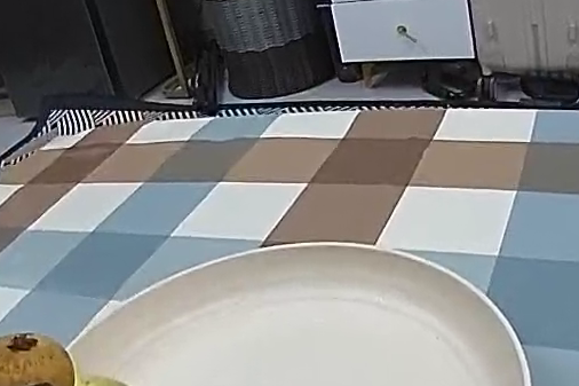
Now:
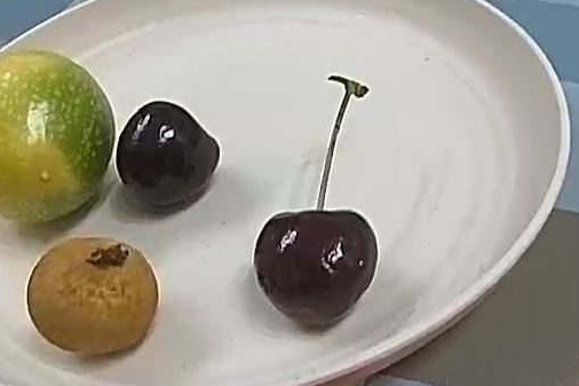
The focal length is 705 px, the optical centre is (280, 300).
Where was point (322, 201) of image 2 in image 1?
out of view
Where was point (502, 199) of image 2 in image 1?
out of view
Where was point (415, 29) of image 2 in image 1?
[428, 310]
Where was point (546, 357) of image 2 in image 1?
out of view
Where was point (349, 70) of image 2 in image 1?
[374, 350]
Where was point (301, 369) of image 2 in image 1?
out of view
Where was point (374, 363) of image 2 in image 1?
out of view
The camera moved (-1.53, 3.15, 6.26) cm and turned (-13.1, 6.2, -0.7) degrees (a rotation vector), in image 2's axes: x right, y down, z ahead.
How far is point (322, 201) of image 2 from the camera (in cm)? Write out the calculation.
Same point in image 1: out of view, so can't triangulate
Estimated depth ≈ 18.8 cm
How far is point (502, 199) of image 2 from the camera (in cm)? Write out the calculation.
Same point in image 1: out of view, so can't triangulate
Estimated depth ≈ 17.4 cm
